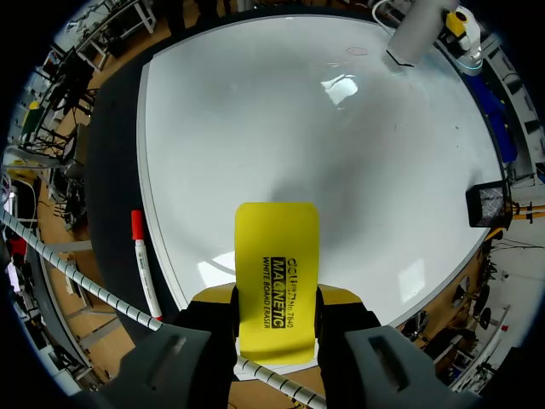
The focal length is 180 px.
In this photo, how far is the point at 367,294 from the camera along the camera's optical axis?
17.9 centimetres

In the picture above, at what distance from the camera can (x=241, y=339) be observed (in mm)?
83

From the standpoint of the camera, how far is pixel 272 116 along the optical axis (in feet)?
0.62

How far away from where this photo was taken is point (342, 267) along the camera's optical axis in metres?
0.18

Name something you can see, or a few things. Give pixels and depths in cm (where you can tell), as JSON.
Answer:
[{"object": "probe", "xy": [415, 37]}, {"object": "eraser", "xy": [276, 272], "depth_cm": 9.1}, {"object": "marker", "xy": [143, 260], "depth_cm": 17.3}]

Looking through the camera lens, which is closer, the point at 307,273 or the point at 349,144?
the point at 307,273

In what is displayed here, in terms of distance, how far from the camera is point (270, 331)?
0.280 ft

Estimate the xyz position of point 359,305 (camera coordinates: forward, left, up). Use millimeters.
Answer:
(70, -39, -46)

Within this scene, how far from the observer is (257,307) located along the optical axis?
8.8 cm

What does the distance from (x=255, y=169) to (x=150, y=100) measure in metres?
0.21

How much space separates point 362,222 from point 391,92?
0.708 ft

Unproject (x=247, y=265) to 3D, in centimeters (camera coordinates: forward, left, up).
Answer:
(9.1, 1.6, -3.0)

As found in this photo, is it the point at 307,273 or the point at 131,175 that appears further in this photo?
the point at 131,175

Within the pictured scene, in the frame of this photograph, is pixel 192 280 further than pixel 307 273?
Yes

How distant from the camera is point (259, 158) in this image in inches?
7.25

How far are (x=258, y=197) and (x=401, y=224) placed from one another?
6.95 inches

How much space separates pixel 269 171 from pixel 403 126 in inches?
8.12

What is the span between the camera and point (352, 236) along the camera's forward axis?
0.597ft
